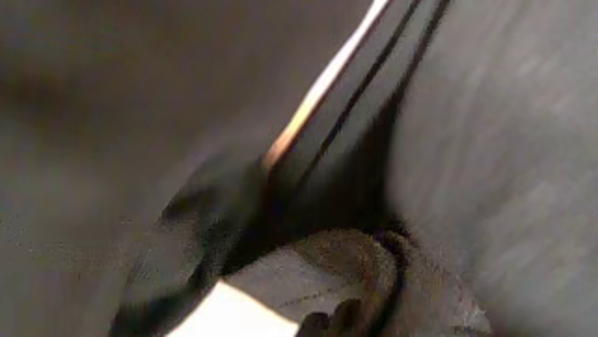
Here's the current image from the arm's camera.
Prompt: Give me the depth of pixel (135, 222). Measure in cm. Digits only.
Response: 14.1

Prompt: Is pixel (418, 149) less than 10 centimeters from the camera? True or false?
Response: False

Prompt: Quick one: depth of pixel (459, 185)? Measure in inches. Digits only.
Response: 6.2

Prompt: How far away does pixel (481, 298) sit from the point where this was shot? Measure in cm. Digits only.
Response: 17.0

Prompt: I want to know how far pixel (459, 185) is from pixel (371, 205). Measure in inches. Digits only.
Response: 0.9

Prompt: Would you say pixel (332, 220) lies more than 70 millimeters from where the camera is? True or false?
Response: True

